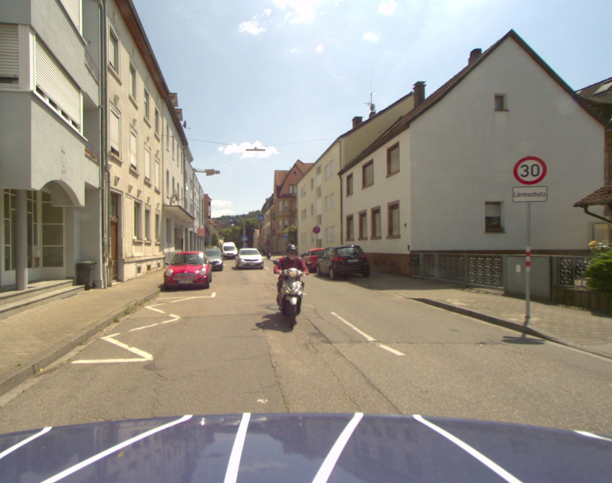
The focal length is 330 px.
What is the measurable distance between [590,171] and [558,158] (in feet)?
5.90

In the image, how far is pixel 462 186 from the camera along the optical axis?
16.7 metres

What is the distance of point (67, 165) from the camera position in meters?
7.37

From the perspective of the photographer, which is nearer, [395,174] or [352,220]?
[395,174]

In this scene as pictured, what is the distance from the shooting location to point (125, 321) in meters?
7.06

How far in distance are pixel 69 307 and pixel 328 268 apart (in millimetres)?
11158

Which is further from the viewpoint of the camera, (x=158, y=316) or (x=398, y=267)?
(x=398, y=267)

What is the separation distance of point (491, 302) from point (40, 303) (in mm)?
11362

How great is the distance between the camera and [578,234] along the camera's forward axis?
18.3 metres

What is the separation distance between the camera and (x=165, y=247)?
2048 cm

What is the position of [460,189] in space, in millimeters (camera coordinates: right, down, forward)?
(6748, -2363, 16677)

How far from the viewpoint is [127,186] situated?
43.1ft

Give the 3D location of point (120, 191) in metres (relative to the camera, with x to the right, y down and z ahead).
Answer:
(-7.54, -2.01, 12.33)

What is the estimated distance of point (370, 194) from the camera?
20.3 meters

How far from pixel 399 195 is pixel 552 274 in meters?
8.36

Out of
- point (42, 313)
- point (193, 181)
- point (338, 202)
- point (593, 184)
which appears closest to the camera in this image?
point (42, 313)

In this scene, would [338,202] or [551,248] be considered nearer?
[551,248]

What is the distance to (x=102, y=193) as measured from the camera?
10.2 m

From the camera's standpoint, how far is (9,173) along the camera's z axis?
551cm

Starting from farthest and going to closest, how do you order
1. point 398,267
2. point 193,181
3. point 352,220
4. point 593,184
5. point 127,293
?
point 193,181 > point 352,220 > point 593,184 > point 398,267 > point 127,293

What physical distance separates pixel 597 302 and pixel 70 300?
1291cm

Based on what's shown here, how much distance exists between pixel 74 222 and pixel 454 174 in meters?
15.8

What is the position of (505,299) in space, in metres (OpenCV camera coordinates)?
(5.20, 1.58, 10.03)
